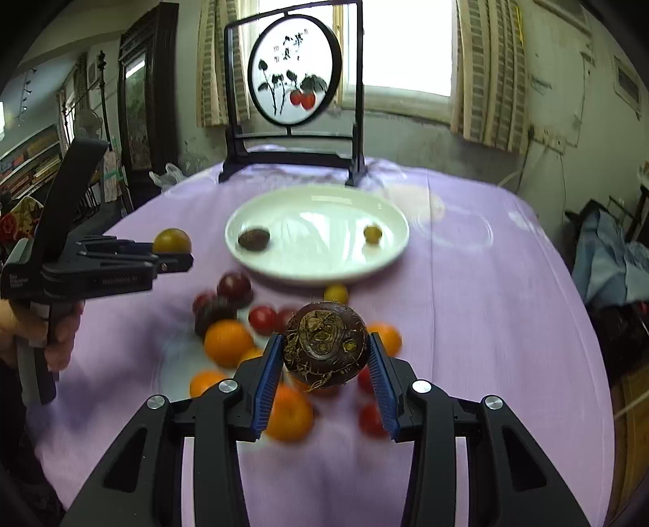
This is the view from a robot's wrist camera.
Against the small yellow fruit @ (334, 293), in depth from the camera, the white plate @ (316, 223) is farther.
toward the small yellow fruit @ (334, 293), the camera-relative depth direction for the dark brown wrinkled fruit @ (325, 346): farther
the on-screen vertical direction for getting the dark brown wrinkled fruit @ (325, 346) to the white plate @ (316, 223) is up
